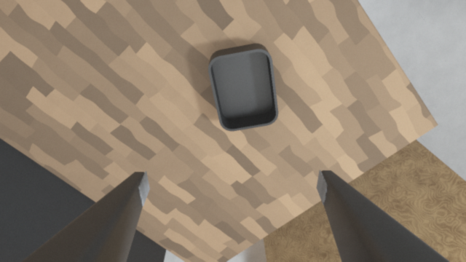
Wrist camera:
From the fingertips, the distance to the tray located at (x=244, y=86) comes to 26.3 cm.
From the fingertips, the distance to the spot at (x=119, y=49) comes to 30.2 cm.
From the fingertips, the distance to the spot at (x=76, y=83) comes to 34.0 cm.
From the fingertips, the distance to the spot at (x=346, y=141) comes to 34.6 cm.
